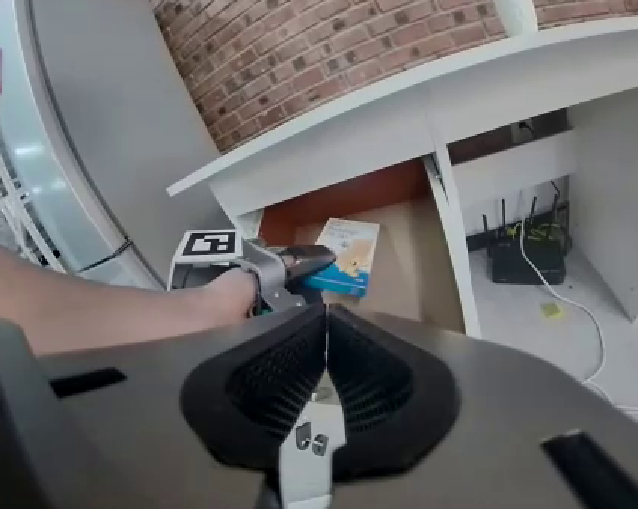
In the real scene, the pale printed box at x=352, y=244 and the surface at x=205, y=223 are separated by 21.9 inches, point to point.
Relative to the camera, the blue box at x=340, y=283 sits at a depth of 11.6 inches.
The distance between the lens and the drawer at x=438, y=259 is 12.1 inches.
